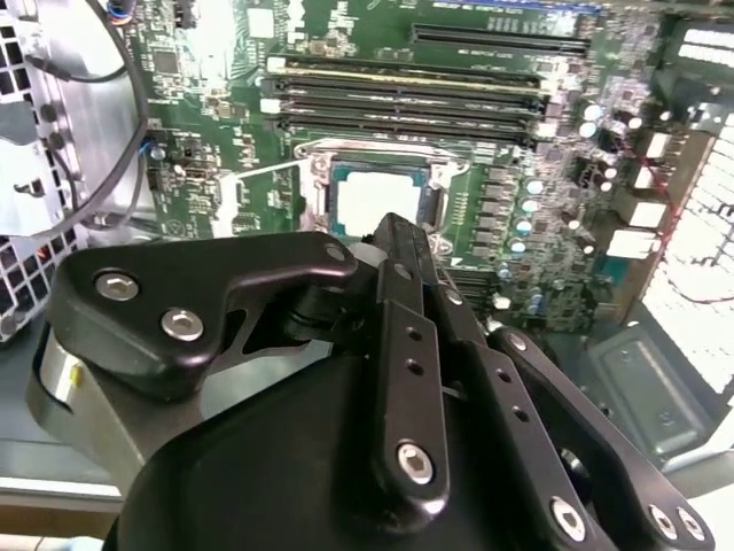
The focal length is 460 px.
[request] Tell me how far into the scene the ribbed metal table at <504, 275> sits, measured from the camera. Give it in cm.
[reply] not in the image
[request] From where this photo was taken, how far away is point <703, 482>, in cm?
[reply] 19.4
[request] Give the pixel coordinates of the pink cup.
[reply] not in the image
